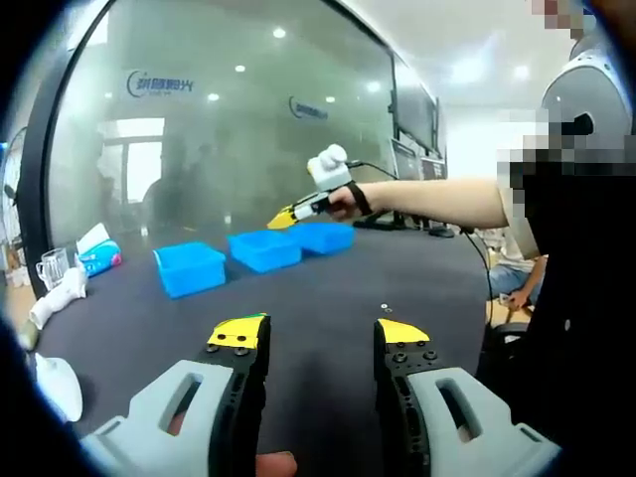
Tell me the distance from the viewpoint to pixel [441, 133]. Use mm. 1187
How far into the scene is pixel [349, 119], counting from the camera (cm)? 104.0
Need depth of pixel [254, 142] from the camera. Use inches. 26.7
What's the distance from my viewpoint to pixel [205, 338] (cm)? 18.9
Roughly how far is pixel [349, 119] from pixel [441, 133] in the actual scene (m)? 0.694
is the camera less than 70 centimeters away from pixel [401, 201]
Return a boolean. true
